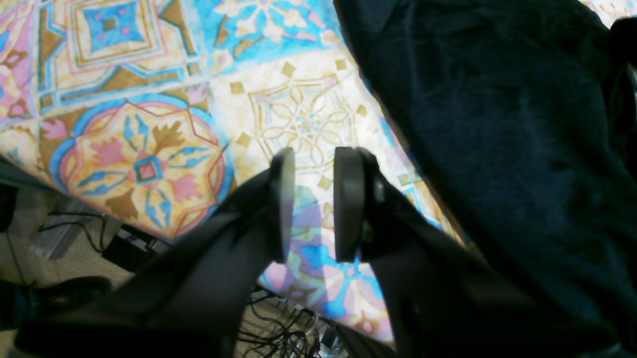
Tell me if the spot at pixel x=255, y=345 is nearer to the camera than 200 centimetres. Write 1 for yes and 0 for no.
1
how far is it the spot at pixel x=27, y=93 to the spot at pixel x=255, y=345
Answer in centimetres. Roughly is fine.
88 centimetres.
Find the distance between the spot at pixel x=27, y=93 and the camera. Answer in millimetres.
138 millimetres.
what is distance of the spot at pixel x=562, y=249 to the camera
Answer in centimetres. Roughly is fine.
16 centimetres.
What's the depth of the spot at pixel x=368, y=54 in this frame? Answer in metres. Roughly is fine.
0.17 metres.
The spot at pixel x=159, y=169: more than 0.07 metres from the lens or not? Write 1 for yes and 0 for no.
1
